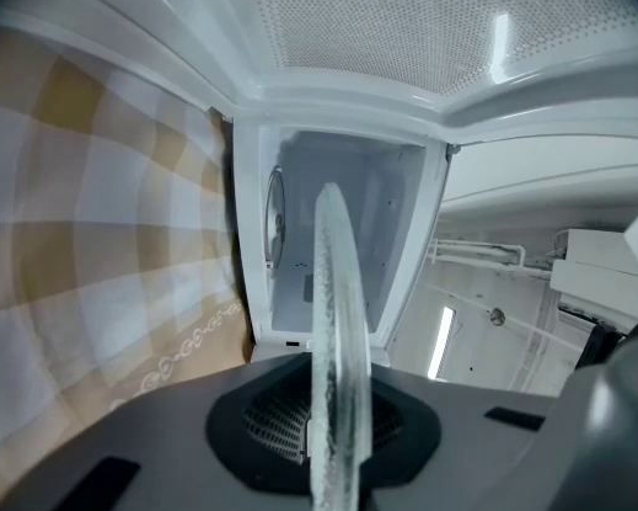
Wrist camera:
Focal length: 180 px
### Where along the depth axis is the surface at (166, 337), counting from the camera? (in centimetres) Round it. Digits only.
11

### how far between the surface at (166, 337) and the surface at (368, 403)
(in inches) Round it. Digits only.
6

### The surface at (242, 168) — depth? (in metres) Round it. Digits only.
0.18

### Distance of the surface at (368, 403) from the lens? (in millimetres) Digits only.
66

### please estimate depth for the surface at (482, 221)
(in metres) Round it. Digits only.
2.00

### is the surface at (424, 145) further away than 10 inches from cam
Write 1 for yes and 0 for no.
0

